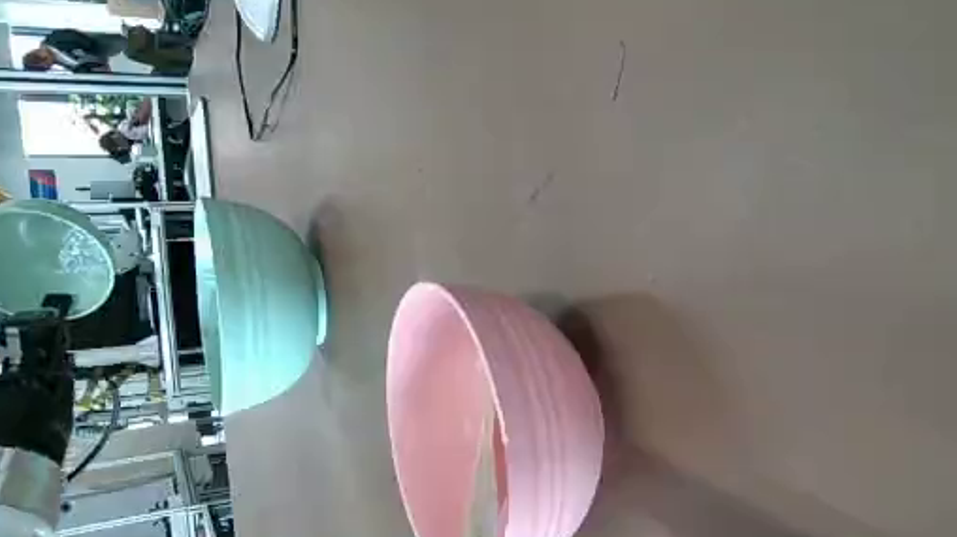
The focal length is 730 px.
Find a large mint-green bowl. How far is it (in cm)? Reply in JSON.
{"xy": [262, 300], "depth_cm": 59.2}
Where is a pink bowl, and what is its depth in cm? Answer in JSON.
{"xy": [547, 460], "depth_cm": 23.2}
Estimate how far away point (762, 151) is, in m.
0.20
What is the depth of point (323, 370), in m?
0.72
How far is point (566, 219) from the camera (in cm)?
28.8
